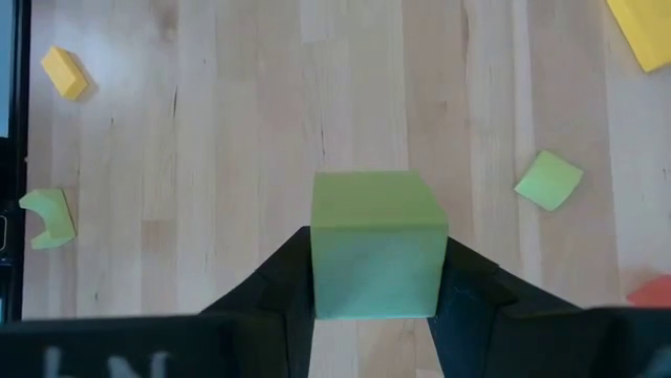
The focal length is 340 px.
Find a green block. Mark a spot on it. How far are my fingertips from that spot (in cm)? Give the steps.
Where the fingertips would meet: pixel (366, 245), depth ≈ 10.9 cm
Green block: pixel (379, 234), depth ≈ 8.3 cm
Forward = object depth − fingertip depth = 8.3 − 10.9 = -2.6 cm
Right of the fingertips ≈ 0.0 cm
Down from the fingertips ≈ -0.7 cm
Distance = √(forward² + right² + down²) = √((-2.6)² + 0.0² + (-0.7)²) = 2.7 cm
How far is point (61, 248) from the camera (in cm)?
40.4
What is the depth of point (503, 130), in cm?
26.1
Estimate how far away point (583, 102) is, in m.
0.245
